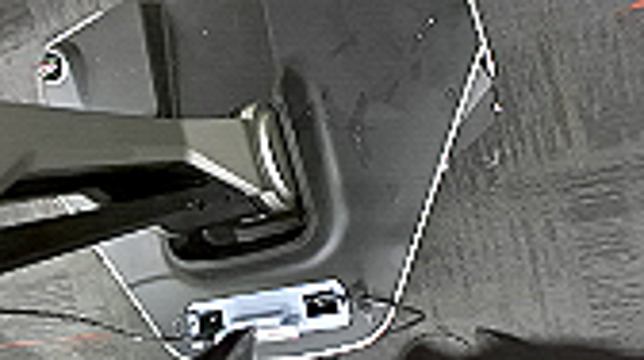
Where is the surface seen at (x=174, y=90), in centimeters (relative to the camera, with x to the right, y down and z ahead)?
(-21.1, -14.2, 50.8)

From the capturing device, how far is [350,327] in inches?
15.65

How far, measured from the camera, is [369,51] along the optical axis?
393mm

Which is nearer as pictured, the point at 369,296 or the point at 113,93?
the point at 369,296

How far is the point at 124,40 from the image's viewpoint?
50.3cm

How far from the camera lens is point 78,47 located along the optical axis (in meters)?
0.532

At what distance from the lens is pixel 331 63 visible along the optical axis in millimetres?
407

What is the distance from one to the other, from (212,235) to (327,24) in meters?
0.321

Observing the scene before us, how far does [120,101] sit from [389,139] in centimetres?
40.2

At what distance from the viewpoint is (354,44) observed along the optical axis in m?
0.398

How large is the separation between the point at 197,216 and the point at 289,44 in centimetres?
24.1

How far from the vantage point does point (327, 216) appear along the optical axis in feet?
1.321

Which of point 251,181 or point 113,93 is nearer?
point 251,181

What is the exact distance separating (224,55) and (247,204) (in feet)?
0.813

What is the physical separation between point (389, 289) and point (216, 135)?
254 mm

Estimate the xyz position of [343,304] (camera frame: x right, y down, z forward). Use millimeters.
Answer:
(36, 144, 396)

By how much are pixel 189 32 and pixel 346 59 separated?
0.270 meters

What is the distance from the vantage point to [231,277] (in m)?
0.439

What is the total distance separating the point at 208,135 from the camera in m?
0.310

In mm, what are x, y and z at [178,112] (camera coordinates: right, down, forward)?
(-201, -105, 499)
